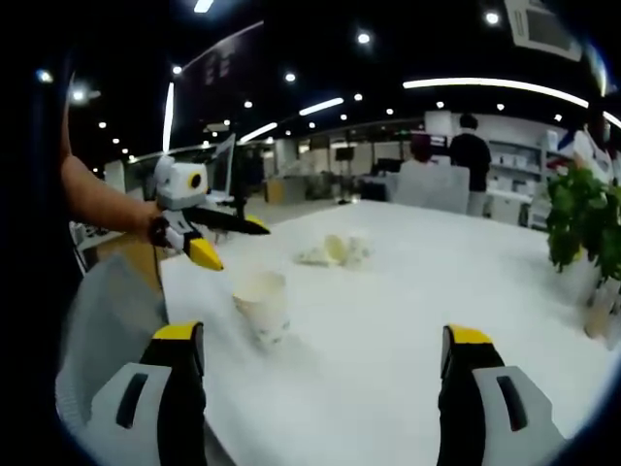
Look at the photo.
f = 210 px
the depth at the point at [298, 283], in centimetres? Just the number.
42.4

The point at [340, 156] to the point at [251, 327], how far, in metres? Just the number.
5.056

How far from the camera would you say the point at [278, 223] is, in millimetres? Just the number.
897

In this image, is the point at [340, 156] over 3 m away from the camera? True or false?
True.

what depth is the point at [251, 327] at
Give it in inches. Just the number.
8.9

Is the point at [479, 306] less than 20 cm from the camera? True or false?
False.

